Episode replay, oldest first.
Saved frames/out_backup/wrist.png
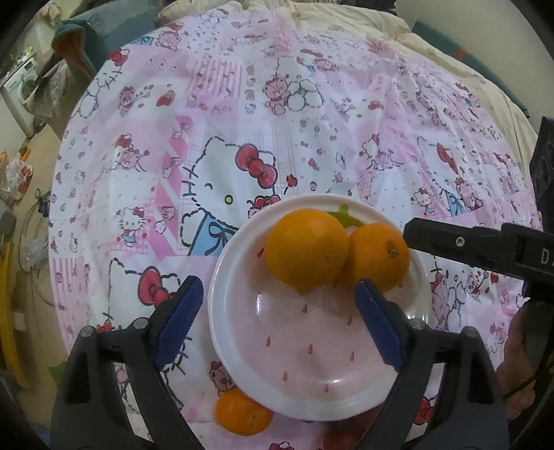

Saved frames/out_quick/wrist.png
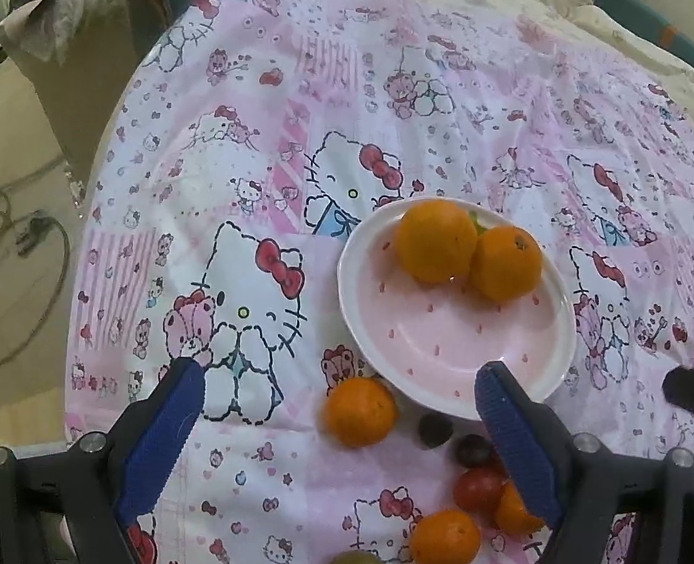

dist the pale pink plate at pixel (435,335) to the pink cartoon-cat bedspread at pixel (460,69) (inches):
16.1
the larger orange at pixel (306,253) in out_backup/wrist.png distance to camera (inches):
5.5
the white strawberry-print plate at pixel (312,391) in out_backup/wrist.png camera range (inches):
5.1
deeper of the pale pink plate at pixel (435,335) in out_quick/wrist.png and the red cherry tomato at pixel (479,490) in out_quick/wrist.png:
pale pink plate
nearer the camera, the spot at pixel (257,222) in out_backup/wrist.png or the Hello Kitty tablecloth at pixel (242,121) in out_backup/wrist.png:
spot at pixel (257,222) in out_backup/wrist.png
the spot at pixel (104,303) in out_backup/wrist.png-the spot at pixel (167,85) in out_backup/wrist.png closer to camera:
spot at pixel (104,303) in out_backup/wrist.png
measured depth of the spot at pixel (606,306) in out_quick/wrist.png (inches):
11.6
